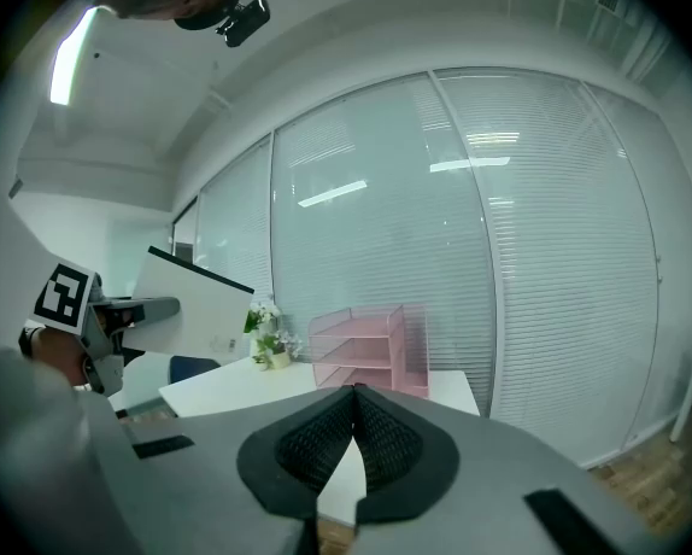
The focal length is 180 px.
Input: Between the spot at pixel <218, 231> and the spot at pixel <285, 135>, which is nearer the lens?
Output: The spot at pixel <285, 135>
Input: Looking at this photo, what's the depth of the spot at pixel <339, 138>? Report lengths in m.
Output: 0.909 m
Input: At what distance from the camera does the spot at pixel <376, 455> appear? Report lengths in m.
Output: 0.070 m
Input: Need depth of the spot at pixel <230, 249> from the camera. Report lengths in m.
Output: 1.272 m
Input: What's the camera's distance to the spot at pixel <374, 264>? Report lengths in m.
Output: 0.779 m
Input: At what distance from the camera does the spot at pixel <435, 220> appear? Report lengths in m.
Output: 0.679 m
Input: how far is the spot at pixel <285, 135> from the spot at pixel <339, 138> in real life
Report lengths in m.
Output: 0.503 m
